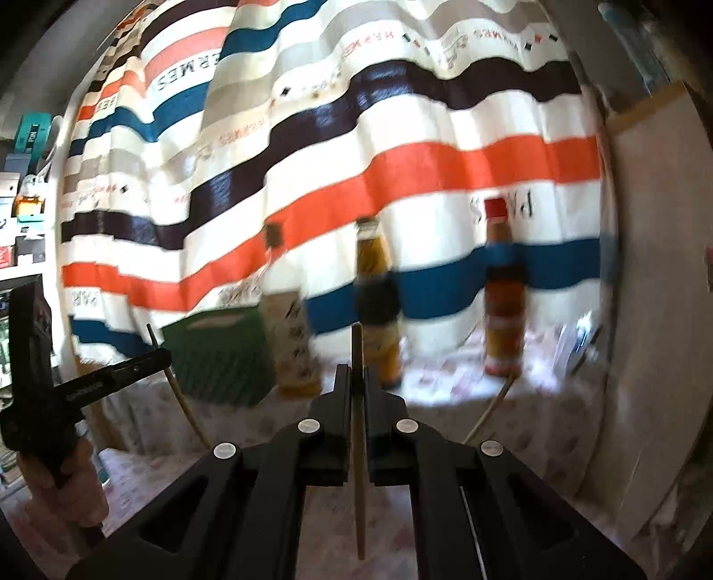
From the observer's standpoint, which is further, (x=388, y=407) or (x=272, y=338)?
(x=272, y=338)

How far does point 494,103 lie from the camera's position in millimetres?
258

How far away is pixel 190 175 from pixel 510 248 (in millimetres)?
576

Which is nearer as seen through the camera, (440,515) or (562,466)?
(440,515)

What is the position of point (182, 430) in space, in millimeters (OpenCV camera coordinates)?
(-366, 271, 441)

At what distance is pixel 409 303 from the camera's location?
1.051ft

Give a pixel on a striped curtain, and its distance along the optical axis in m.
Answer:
[401, 170], 0.279 m

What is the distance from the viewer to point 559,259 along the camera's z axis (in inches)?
10.81

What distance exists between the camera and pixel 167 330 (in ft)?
1.213

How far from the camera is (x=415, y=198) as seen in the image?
28.2cm

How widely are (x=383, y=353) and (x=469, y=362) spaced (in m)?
0.156

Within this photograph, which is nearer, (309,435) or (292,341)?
(309,435)

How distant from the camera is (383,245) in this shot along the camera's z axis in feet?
1.148

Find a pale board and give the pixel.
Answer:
(655, 312)

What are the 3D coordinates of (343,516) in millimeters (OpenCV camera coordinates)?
(-18, 299, 294)

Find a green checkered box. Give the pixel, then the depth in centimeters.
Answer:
(219, 357), 35.3 centimeters

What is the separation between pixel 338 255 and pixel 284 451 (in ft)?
1.087

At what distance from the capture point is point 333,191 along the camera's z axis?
1.177 feet

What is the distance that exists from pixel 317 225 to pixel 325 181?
0.210 ft

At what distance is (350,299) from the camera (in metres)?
0.395
